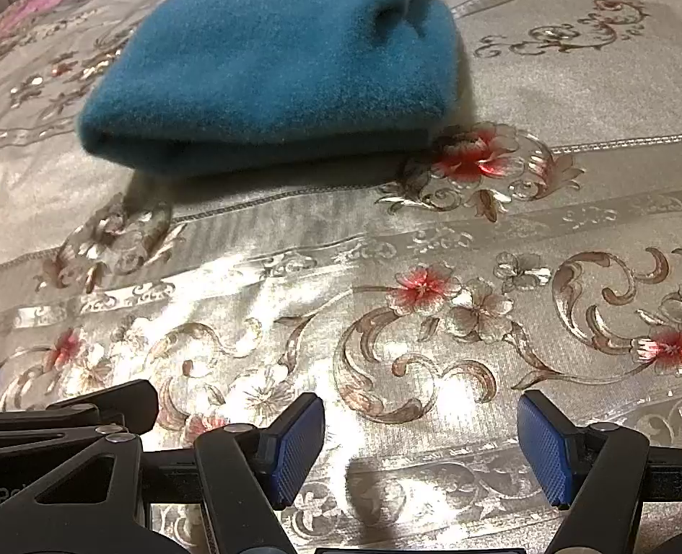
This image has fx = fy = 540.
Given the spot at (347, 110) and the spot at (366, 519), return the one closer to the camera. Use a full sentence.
In the depth comparison of the spot at (347, 110) and the spot at (366, 519), the closer one is the spot at (366, 519).
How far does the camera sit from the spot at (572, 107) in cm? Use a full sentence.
As far as I can tell, the spot at (572, 107) is 30.4 centimetres from the camera.
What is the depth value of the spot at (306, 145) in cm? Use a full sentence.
The spot at (306, 145) is at a depth of 29.9 centimetres.
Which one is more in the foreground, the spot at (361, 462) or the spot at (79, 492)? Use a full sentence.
In this photo, of the spot at (361, 462) and the spot at (79, 492), the one closer to the camera is the spot at (79, 492).
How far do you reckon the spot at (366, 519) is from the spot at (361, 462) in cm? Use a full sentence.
The spot at (361, 462) lies at a distance from the spot at (366, 519) of about 2.2 centimetres.
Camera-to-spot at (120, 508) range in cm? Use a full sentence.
The spot at (120, 508) appears at a camera distance of 6.6 centimetres.
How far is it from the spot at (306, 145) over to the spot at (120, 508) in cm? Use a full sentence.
The straight-line distance between the spot at (306, 145) and the spot at (120, 508) is 25.6 centimetres.
